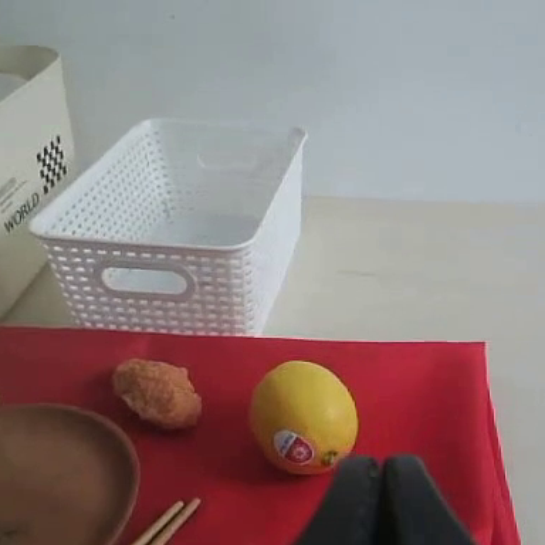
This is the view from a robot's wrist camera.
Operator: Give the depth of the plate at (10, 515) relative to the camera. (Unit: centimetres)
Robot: ~35.8 cm
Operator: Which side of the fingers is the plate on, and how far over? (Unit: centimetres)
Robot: left 18.4 cm
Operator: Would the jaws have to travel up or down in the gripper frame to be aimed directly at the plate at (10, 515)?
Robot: down
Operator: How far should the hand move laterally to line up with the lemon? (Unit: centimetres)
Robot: left 3.6 cm
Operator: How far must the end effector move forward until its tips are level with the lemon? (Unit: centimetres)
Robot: ~22.2 cm
